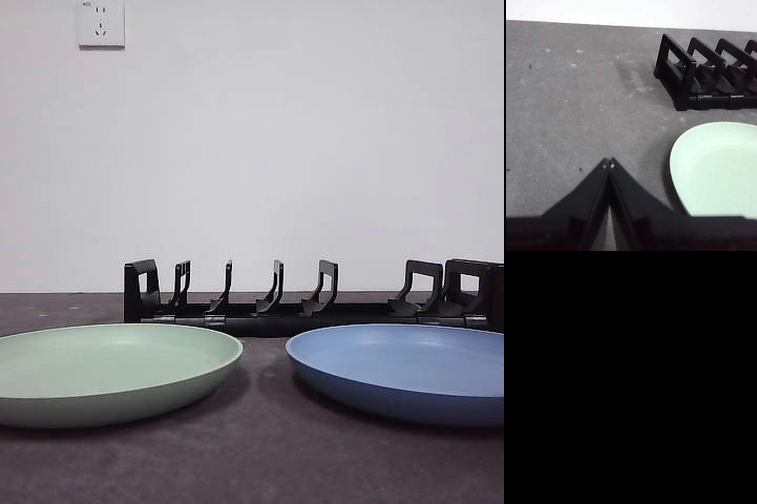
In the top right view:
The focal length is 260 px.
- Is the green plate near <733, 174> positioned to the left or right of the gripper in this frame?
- Right
